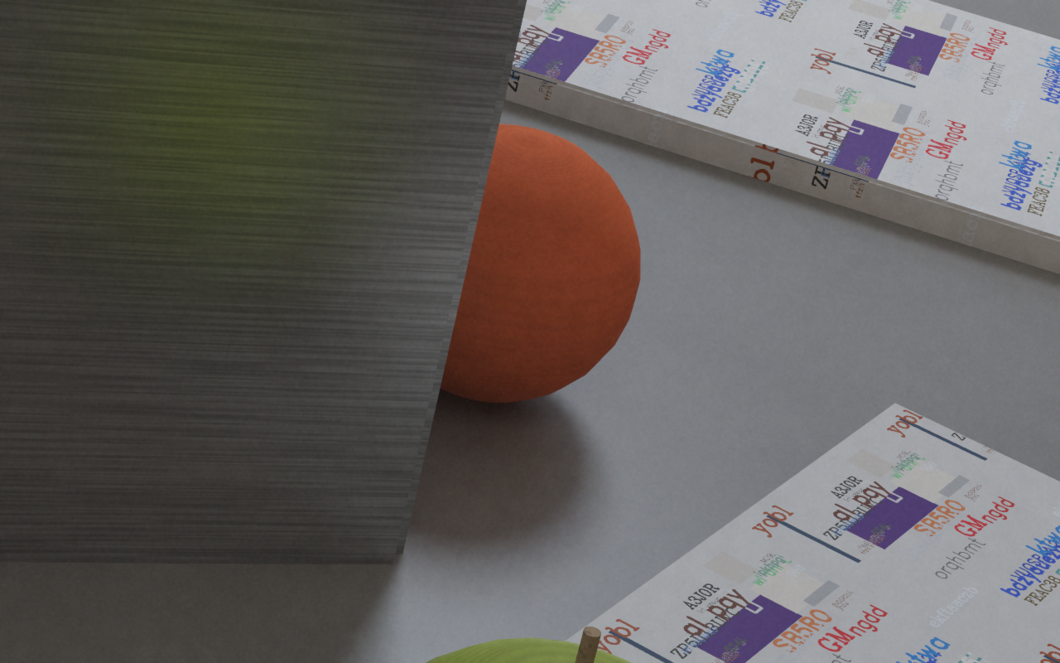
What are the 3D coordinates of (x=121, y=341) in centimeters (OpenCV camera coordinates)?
(-7.0, 0.2, 47.7)

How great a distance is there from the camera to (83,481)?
1.605 ft

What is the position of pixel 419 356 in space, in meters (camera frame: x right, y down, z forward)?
(-0.020, 0.004, 0.497)

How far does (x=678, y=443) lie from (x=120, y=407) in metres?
0.142

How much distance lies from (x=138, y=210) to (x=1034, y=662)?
0.569ft

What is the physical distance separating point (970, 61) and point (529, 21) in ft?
0.437

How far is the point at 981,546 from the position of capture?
0.523 metres

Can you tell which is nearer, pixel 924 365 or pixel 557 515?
pixel 557 515

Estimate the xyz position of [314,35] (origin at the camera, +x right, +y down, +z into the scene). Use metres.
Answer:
(-0.035, -0.048, 0.459)

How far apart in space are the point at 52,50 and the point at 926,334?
27.0cm

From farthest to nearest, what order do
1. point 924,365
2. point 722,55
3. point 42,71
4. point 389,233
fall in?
point 722,55 > point 924,365 > point 389,233 > point 42,71

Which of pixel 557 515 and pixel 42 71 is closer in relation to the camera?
pixel 42 71

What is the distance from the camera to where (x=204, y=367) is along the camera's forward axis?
48.5 centimetres

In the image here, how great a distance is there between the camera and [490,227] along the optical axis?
546mm

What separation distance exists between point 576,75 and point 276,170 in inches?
10.35

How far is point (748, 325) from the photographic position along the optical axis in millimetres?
638

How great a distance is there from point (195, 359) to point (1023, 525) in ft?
0.534

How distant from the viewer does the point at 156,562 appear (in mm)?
503

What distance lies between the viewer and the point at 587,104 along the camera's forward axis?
718 mm

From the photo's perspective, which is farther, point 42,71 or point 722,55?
point 722,55

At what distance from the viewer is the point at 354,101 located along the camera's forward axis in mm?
468

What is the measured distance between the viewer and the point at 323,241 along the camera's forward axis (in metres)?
0.480

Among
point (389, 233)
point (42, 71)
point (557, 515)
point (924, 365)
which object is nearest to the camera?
point (42, 71)
